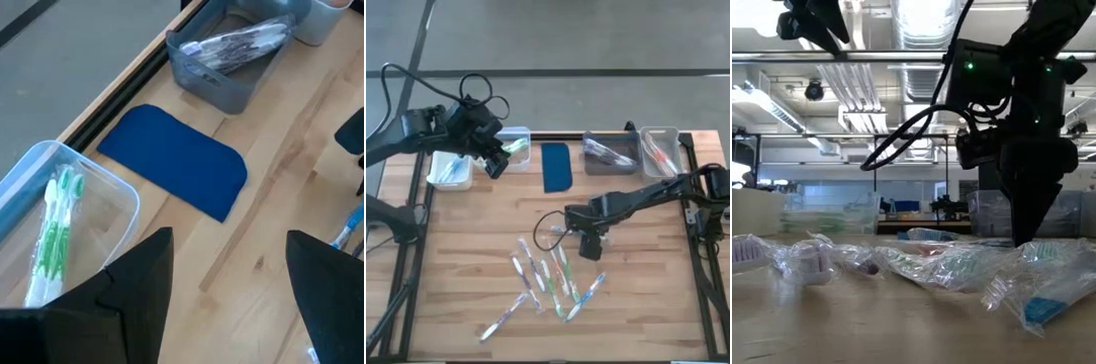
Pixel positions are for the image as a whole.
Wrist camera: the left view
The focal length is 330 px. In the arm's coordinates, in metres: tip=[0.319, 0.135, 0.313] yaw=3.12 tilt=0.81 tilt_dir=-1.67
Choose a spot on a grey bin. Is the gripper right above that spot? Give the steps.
Grey bin: at (218, 90)
Where the gripper would land: (189, 315)
Error right in the picture ≈ 0.033 m
Error up in the picture ≈ 0.280 m
Picture right, in the arm's axes = (cos(yaw), sin(yaw)) = (cos(3.12), sin(3.12)) = (-1.000, 0.022)
Picture up, in the arm's axes = (-sin(yaw), cos(yaw)) = (-0.022, -1.000)
Move = error right × picture right + error up × picture up = 0.033 × (-1.000, 0.022) + 0.280 × (-0.022, -1.000) = (-0.039, -0.279) m
Goal = tip + move = (0.319, 0.135) + (-0.039, -0.279) = (0.280, -0.144) m
Distance to move = √((-0.039)² + (-0.279)²) = 0.282 m
Lined up (within 0.02 m)? 0.282 ≥ 0.02, so no
